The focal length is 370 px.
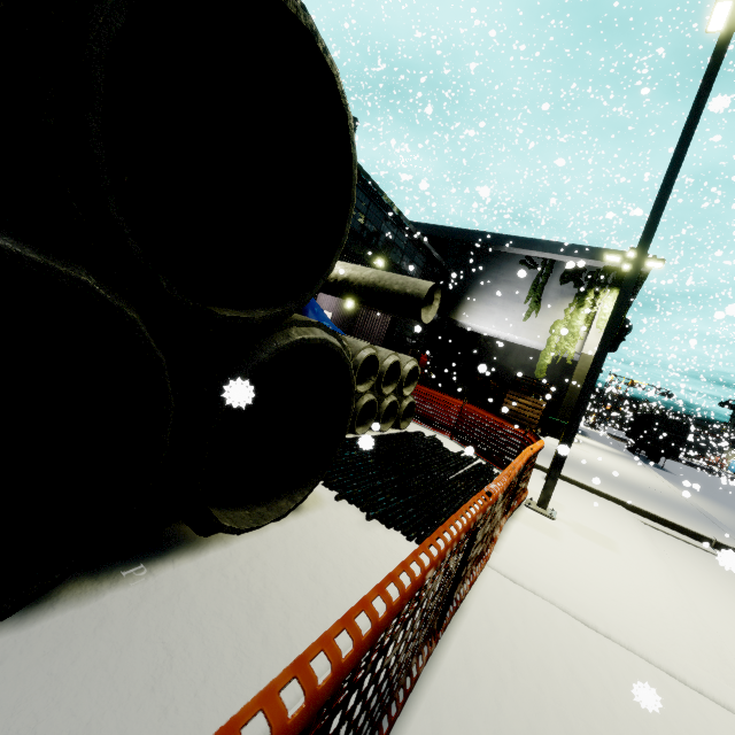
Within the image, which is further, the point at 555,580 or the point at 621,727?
the point at 555,580

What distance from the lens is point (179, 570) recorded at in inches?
100

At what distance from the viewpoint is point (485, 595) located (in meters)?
3.23

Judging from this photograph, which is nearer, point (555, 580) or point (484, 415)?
point (555, 580)

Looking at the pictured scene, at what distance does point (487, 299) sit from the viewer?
23.9 meters

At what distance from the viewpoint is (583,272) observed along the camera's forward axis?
2134 centimetres

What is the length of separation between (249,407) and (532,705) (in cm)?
388

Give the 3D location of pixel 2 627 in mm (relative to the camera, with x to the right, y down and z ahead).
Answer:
(-1808, 1290, 1822)

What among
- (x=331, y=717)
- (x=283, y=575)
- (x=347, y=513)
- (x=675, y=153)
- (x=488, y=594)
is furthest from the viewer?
(x=675, y=153)

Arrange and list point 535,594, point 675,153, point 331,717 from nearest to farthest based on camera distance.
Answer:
point 331,717
point 535,594
point 675,153

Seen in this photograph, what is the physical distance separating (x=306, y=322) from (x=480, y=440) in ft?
24.7

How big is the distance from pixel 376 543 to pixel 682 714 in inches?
99.0

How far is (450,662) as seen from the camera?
2375 mm

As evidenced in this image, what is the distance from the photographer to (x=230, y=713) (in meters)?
1.79

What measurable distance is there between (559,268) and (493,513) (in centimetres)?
2252

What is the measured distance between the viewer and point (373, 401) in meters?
7.77

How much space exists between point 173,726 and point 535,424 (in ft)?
64.2

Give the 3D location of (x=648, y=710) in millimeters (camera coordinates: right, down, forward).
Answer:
(1939, 2367, 2537)

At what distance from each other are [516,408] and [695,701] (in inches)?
689

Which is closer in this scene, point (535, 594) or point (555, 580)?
point (535, 594)

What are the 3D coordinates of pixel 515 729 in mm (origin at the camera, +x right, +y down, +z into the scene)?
(823, 2020, 2049)

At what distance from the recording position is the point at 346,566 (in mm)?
3211

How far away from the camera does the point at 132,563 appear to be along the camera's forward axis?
97.4 inches
